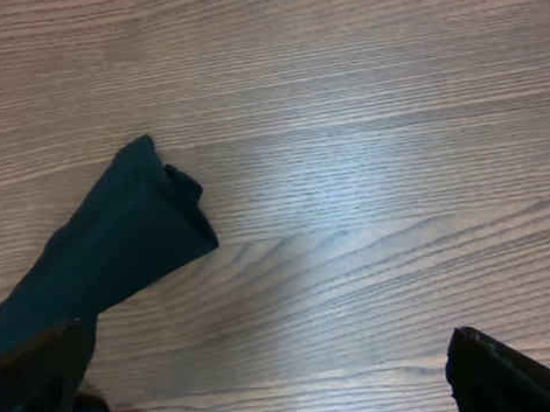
Query: How far does the camera sit from the surface at (120, 235)? Answer in a sentence.
Result: From the lens, the surface at (120, 235) is about 27.7 cm away.
Query: What depth would a depth sensor at the camera report for the surface at (58, 358)? Answer in a sentence.
Result: Seen from the camera, the surface at (58, 358) lies at a depth of 8.2 cm.
Query: Is the camera more than 80 cm away from the surface at (311, 174)? True or false?
Result: False.
Query: How far does the surface at (543, 193) lie from the point of view of this shot? Answer in a sentence.
Result: From the viewpoint of this photo, the surface at (543, 193) is 33.6 cm away.
